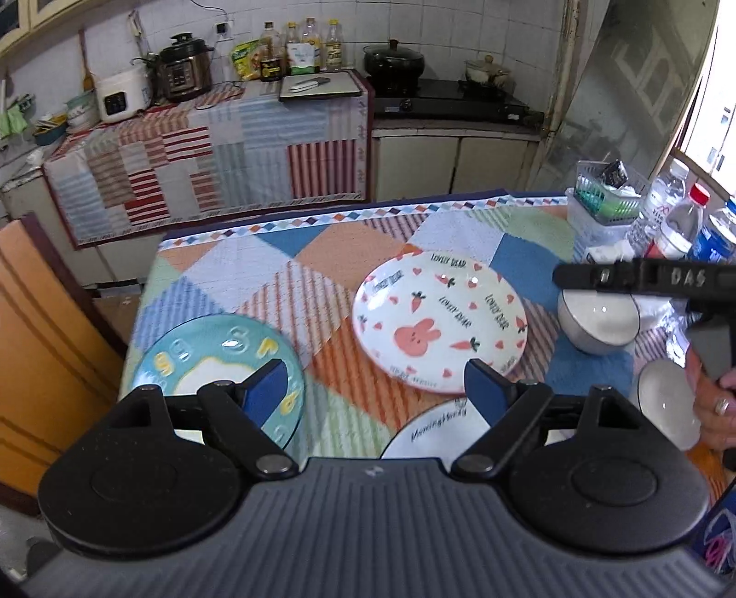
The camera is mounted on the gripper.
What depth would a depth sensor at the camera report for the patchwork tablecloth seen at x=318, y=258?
About 48.3 cm

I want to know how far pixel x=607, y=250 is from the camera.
About 43.4 cm

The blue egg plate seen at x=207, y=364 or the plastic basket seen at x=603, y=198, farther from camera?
The plastic basket

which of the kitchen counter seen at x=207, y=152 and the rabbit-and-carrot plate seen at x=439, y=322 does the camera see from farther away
The kitchen counter

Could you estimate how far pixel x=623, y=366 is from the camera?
About 35.7 cm

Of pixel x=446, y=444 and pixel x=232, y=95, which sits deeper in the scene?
Pixel x=232, y=95

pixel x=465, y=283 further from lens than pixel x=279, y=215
Nope

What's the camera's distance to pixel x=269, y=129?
About 106.3 cm

